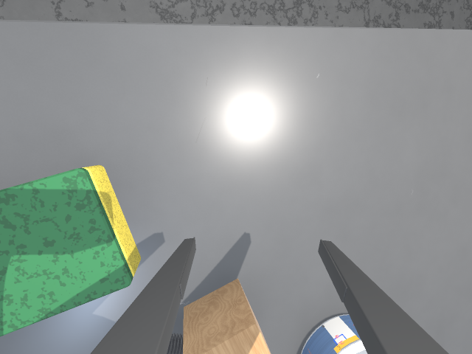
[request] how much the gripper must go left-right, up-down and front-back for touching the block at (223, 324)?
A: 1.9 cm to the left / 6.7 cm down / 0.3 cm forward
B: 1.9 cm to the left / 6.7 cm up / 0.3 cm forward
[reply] A
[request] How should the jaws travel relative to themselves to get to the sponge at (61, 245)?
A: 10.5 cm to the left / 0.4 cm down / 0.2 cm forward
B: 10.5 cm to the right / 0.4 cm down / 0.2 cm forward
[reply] A
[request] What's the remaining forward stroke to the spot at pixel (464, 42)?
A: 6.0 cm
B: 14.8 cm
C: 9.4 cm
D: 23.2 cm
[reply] B
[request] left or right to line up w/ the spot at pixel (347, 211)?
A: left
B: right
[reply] B
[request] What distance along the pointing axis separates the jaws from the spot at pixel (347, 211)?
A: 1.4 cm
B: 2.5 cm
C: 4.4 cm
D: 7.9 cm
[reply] D
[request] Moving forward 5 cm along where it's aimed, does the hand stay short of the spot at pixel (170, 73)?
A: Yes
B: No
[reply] A
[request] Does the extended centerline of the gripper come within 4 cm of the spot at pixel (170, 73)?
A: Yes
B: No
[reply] B
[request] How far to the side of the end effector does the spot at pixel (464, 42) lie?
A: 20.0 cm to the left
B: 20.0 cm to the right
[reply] B
